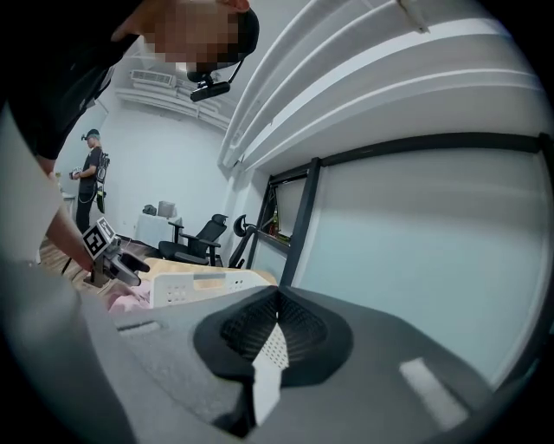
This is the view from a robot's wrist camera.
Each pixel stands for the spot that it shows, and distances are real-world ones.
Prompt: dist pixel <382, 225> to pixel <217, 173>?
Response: 301.6 centimetres

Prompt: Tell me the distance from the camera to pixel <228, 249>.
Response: 229.8 centimetres

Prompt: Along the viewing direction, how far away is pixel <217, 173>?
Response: 268.3 centimetres

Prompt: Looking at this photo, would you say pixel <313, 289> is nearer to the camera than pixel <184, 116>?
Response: yes

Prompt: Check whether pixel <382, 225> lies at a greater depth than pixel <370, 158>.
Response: no

